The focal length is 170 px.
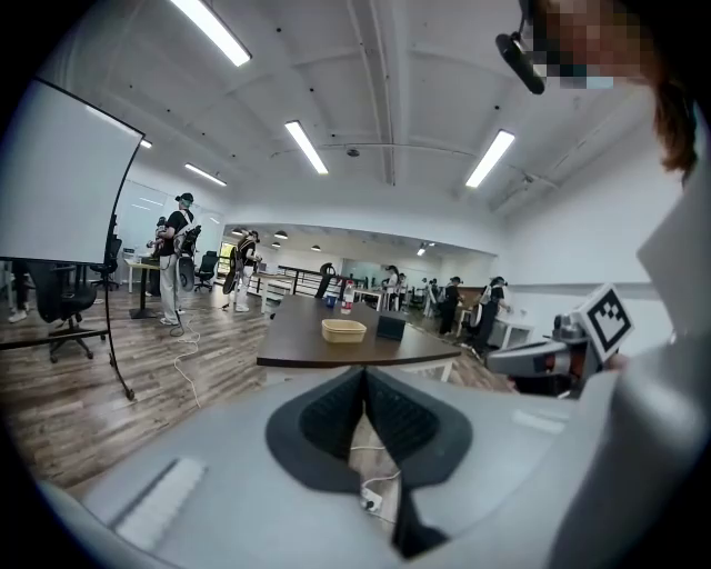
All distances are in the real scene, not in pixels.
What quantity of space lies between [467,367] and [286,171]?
6.028 metres

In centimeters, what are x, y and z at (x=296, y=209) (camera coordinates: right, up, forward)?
(-167.6, 197.6, 408.4)

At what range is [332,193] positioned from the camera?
3.915m

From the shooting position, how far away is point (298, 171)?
12.886ft

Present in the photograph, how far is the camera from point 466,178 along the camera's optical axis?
2715mm

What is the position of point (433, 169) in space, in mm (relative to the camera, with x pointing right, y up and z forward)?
(1525, 2342, 2874)

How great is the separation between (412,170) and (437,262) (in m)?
2.879

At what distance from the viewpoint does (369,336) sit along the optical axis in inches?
29.54

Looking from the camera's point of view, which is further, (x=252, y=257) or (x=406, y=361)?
(x=252, y=257)

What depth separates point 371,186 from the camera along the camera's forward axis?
12.319 ft

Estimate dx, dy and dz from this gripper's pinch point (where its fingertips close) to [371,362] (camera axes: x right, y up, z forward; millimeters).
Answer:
(31, -197, 388)

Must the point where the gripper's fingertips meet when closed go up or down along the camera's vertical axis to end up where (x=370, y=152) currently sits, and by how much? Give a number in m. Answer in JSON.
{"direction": "up", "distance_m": 2.735}

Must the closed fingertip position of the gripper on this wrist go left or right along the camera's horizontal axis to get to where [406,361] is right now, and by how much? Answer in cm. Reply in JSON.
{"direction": "right", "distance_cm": 15.9}

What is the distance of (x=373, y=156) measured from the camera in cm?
299.6

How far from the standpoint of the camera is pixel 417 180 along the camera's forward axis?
339.8cm

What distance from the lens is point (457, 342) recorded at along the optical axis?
3.244 meters

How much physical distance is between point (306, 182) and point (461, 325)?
18.198ft

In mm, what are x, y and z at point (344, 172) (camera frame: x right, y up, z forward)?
(-358, 2786, 3746)

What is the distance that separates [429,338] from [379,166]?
12.554 ft

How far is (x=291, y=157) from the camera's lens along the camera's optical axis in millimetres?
3343

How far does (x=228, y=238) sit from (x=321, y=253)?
3676 millimetres

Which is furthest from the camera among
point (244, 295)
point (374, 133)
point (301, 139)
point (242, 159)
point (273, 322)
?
point (242, 159)

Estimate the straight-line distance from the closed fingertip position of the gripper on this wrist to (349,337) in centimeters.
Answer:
54.4

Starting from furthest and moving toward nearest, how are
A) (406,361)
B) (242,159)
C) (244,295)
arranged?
(242,159), (244,295), (406,361)

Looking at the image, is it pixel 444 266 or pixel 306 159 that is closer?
pixel 306 159

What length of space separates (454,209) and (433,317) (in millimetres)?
3085

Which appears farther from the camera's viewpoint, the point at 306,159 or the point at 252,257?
the point at 306,159
